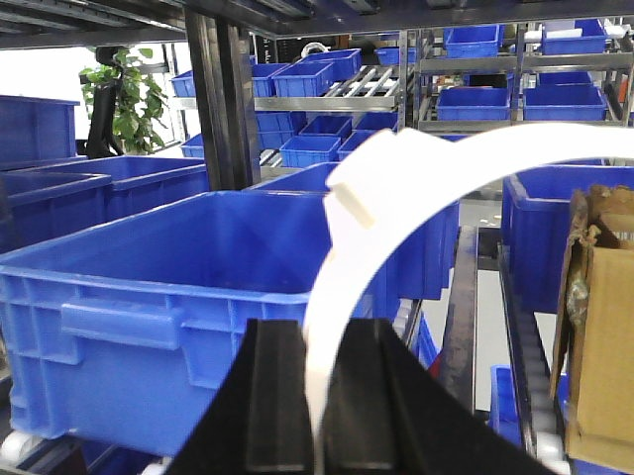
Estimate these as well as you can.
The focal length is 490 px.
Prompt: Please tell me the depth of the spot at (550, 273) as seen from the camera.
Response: The depth is 27.4 in.

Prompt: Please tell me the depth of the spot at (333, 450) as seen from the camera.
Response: The depth is 3.1 in.

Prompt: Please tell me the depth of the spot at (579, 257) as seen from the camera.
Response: The depth is 15.3 in.

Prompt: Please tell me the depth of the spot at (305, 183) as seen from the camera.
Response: The depth is 43.1 in.

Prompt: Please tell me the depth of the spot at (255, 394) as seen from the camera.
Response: The depth is 3.4 in.

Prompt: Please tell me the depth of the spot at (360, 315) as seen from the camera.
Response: The depth is 19.8 in.

